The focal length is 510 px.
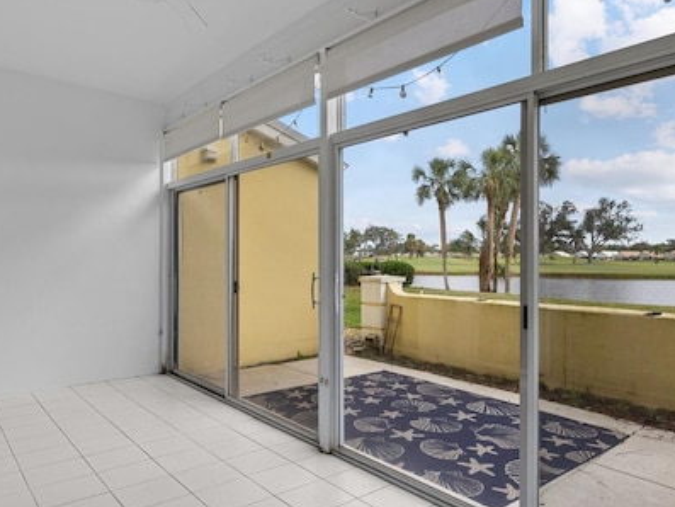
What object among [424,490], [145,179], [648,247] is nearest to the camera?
[648,247]

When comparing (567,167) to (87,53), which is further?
(87,53)

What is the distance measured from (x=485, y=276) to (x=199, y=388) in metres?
3.57

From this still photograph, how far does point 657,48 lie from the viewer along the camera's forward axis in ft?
6.24

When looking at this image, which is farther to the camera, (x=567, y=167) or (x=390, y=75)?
(x=390, y=75)

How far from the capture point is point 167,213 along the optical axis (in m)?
5.92

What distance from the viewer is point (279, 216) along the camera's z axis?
4.38 metres

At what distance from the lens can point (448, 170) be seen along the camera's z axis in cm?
282

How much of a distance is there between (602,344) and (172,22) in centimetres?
360

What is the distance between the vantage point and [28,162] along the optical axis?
204 inches

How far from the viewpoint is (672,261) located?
1.93 metres

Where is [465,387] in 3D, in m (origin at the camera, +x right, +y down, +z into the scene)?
(0.73, 0.76, 2.83)

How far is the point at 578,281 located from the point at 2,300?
5039 millimetres

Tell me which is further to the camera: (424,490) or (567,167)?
(424,490)

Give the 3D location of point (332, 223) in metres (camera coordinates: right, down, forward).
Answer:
(-0.02, -0.20, 3.51)

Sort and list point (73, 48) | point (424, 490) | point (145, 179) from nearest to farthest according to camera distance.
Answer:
point (424, 490) → point (73, 48) → point (145, 179)

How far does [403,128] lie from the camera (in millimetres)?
3005

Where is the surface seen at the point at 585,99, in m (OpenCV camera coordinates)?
(1.12, -0.69, 2.19)

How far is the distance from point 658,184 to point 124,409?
172 inches

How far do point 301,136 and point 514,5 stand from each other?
1844 millimetres

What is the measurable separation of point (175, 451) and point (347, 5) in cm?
315

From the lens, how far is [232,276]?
4786 millimetres

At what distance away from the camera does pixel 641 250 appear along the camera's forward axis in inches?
79.7
